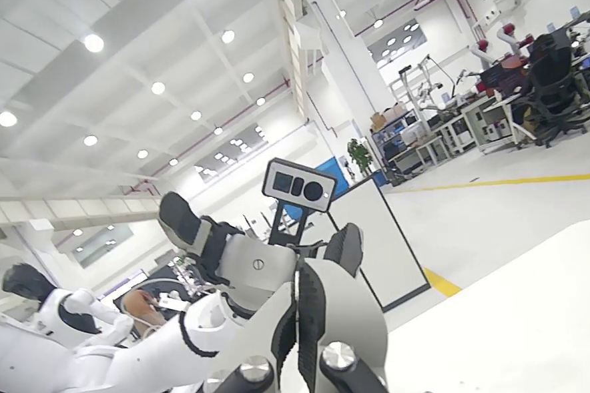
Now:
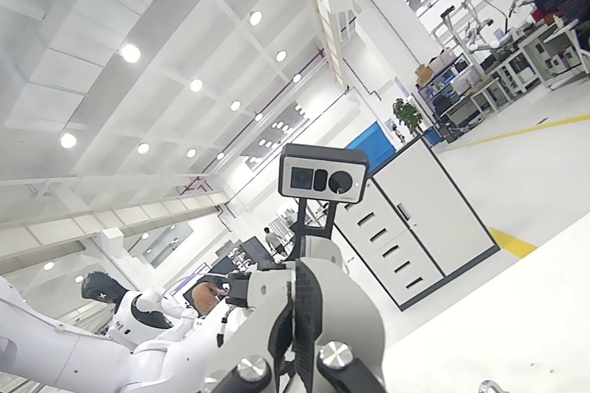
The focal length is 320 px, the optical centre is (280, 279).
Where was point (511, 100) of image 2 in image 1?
[450, 157]
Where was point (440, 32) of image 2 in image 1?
[396, 86]
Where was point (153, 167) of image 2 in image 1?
[98, 161]
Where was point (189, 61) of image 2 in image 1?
[155, 63]
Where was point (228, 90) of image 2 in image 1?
[191, 99]
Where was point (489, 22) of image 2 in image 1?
[439, 85]
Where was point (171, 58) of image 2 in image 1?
[137, 56]
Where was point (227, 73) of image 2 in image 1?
[192, 82]
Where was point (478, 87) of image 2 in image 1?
[423, 141]
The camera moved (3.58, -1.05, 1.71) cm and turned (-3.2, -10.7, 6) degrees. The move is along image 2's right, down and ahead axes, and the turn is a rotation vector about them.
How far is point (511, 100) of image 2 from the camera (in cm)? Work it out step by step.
In image 1: (450, 157)
Lens distortion: too large to triangulate
Depth by eye ≈ 500.1 cm
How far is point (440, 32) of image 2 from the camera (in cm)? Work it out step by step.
In image 1: (396, 86)
Lens distortion: too large to triangulate
Depth by eye ≈ 559.3 cm
